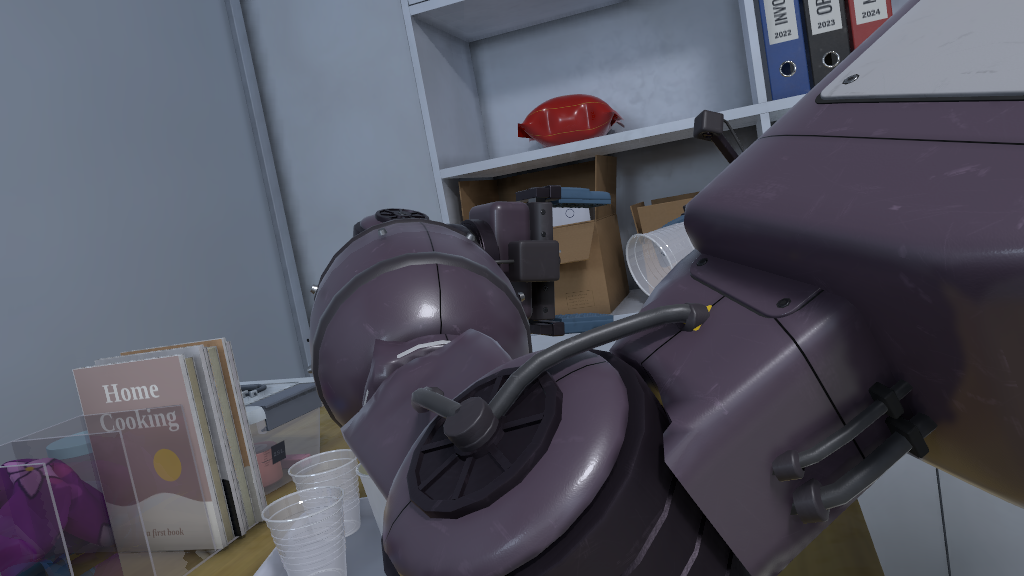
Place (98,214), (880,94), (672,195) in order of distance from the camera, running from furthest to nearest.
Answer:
(672,195) > (98,214) > (880,94)

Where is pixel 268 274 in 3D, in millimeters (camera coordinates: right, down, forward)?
(-611, -34, 1827)

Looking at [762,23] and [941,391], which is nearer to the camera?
[941,391]

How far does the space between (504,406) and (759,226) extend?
3.68 inches

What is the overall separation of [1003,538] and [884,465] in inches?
65.89

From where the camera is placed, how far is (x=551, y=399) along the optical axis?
21.2 centimetres

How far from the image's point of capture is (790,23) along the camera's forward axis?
1.529 m

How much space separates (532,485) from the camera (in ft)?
0.638

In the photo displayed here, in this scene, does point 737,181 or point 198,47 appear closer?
point 737,181

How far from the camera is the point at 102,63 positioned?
1430 millimetres

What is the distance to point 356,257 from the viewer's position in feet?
1.322

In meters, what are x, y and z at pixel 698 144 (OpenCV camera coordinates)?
(0.502, -0.386, 1.957)

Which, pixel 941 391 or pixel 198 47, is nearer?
pixel 941 391

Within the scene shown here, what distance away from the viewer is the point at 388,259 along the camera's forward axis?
38.2 cm

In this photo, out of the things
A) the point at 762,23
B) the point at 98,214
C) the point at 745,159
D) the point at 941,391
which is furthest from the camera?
the point at 762,23

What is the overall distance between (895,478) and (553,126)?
1109 millimetres

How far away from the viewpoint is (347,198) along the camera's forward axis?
1.857 metres

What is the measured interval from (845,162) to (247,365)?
1673 mm

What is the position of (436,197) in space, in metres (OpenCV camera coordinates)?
(-0.185, -0.222, 1.784)

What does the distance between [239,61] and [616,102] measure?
98.9 cm

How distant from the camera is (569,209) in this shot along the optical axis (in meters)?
1.796

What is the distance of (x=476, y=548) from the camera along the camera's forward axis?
0.192 m

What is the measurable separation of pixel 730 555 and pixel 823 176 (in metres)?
0.117
